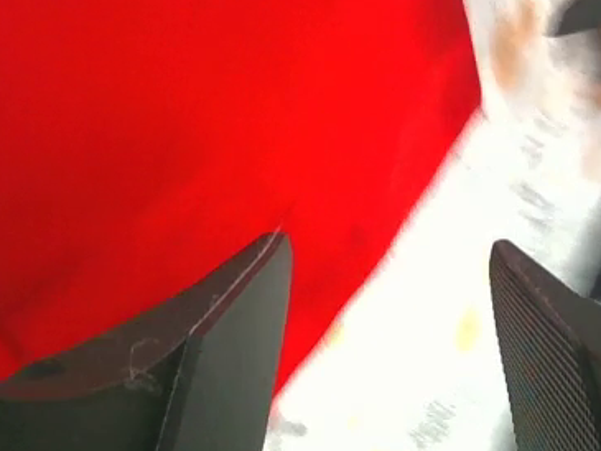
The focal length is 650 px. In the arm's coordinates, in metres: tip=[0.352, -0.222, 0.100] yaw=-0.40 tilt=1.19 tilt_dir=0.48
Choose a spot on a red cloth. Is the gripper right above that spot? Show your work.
Red cloth: pixel (175, 38)
Spot straight below the gripper: (147, 218)
Error right in the picture ≈ 0.012 m
Error up in the picture ≈ 0.055 m
Picture right, in the arm's axes = (cos(yaw), sin(yaw)) = (cos(-0.40), sin(-0.40)) = (0.921, -0.389)
Picture up, in the arm's axes = (-sin(yaw), cos(yaw)) = (0.389, 0.921)
Move = error right × picture right + error up × picture up = 0.012 × (0.921, -0.389) + 0.055 × (0.389, 0.921) = (0.032, 0.046) m
Target = tip + move = (0.352, -0.222) + (0.032, 0.046) = (0.384, -0.176) m
Distance to move = √(0.032² + 0.046²) = 0.056 m
Lined up (within 0.02 m)? 0.056 ≥ 0.02, so no
